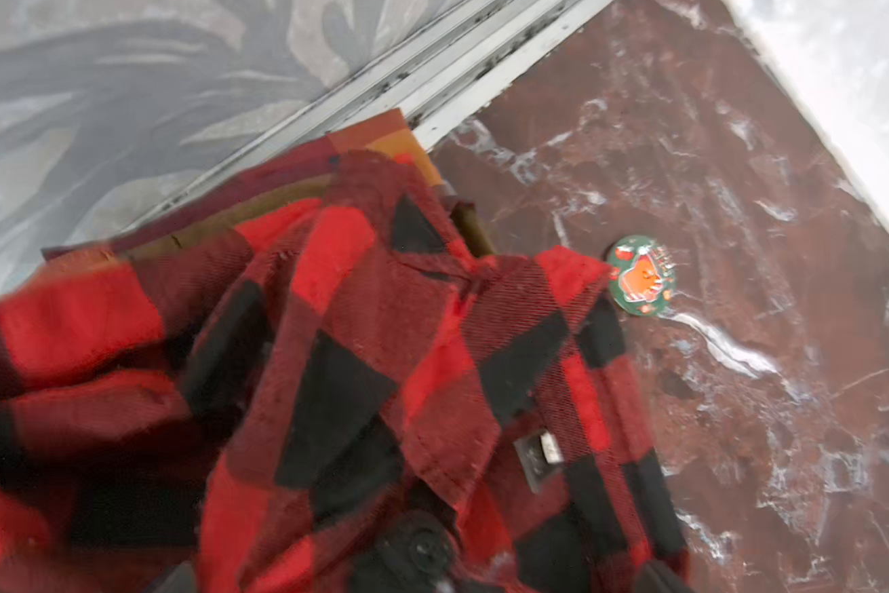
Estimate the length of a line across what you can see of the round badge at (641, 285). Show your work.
True size ≈ 4.8 cm
Endpoints: (641, 235), (641, 315)
Size in pixels = 315 - 235 = 80 px
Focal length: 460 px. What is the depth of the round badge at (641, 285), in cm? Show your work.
Distance from the camera = focal length × true size / size in pixels = 460 × 4.8 / 80 = 27.6 cm
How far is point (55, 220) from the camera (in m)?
0.227
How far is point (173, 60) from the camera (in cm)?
20.3
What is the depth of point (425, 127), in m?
0.276
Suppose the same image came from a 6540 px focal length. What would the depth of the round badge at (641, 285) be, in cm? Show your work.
Distance from the camera = focal length × true size / size in pixels = 6540 × 4.8 / 80 = 392.4 cm
